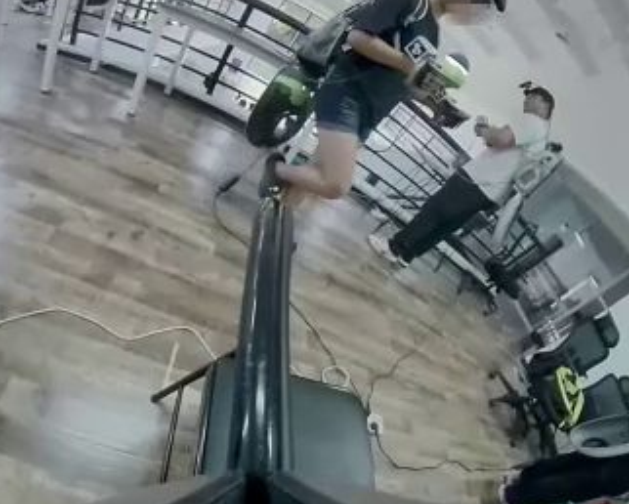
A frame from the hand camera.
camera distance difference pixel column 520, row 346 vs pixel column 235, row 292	2.49 meters
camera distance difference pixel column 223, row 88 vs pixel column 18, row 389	2.04 meters
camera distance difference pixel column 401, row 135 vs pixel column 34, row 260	2.15 meters
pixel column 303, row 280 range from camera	1.55 meters
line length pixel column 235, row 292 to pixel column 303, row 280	0.45 meters
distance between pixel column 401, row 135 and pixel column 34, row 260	2.99 meters
